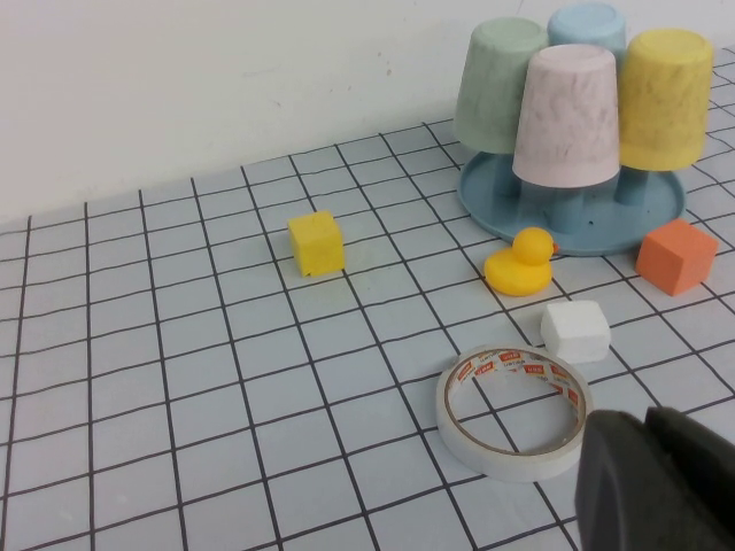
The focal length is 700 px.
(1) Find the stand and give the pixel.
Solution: (597,224)
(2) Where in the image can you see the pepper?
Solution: I don't see any pepper in this image.
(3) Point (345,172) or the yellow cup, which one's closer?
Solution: I'd say the yellow cup.
